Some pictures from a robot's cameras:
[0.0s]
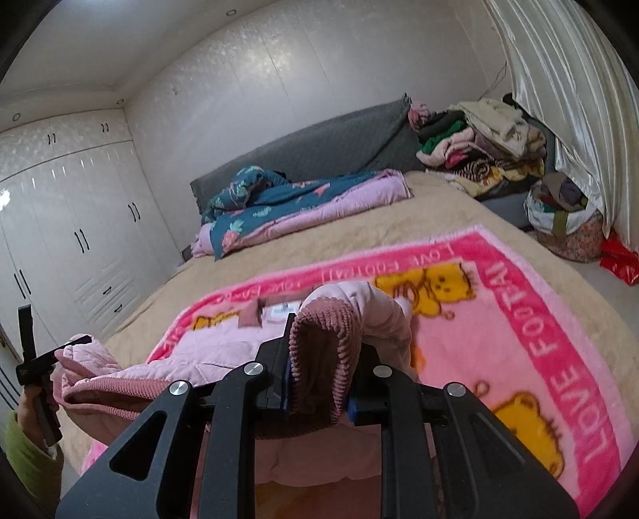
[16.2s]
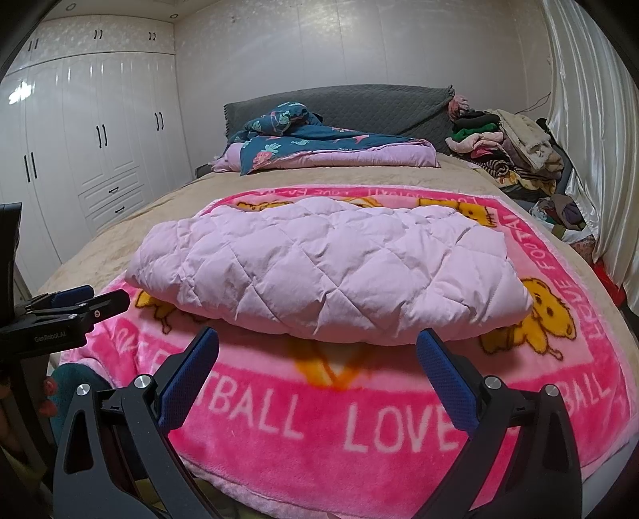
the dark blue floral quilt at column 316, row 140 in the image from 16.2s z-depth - 147.7 cm
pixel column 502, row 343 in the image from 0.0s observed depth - 28.7 cm
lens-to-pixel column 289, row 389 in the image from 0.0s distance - 7.4 cm
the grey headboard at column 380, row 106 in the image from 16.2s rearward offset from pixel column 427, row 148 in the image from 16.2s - 51.9 cm
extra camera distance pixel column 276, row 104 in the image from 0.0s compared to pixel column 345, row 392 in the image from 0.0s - 184.1 cm
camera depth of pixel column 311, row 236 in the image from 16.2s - 30.3 cm
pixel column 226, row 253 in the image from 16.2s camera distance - 29.3 cm
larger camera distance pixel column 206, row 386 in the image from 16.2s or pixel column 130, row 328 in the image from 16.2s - pixel column 130, row 328 in the image from 16.2s
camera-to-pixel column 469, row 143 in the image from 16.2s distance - 132.4 cm
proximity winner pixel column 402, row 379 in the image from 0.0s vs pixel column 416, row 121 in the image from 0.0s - pixel column 402, row 379 in the image from 0.0s
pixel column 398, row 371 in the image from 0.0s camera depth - 7.6 cm
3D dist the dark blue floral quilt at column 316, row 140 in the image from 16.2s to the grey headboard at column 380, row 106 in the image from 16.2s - 81.9 cm
